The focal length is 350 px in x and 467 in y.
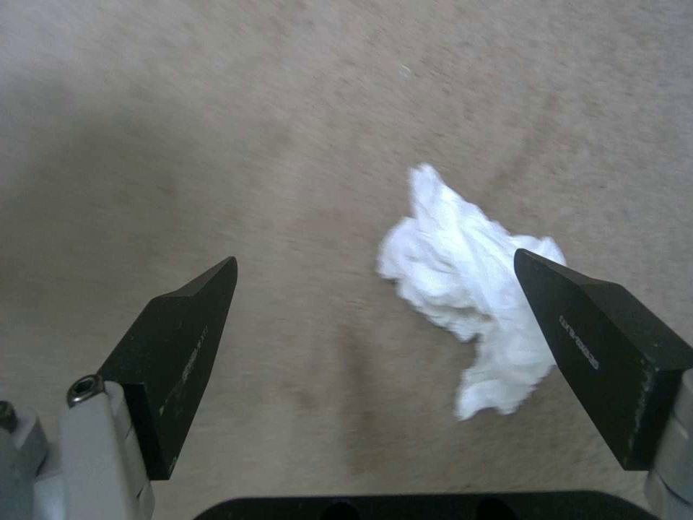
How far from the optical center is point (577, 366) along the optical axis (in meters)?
0.099

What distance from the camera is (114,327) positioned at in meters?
0.212

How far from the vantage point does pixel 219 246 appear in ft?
0.721

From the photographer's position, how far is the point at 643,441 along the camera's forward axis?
0.081m

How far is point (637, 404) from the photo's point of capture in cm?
8.0

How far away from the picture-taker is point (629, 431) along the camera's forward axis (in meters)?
0.083
